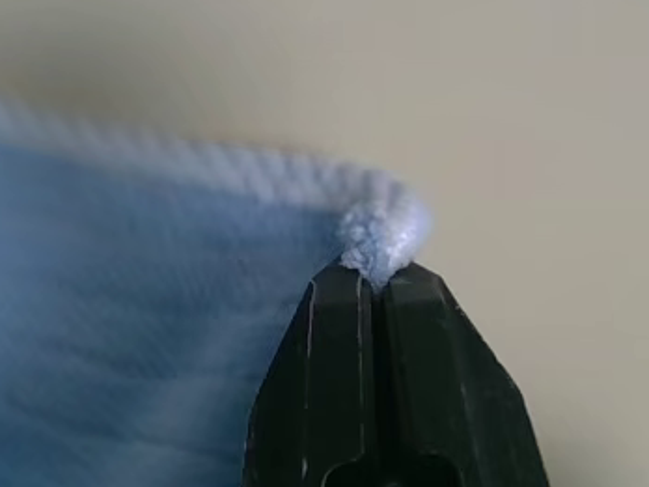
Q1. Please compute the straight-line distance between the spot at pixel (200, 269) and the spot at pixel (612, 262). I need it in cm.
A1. 8cm.

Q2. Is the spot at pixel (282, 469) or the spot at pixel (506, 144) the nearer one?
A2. The spot at pixel (282, 469).

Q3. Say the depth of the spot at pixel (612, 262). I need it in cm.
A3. 15cm.

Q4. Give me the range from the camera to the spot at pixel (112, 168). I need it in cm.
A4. 14cm.

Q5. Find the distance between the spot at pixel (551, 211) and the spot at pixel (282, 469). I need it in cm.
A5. 9cm.

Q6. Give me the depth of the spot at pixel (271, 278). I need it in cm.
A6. 13cm.

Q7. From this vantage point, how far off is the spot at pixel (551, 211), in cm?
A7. 15cm.

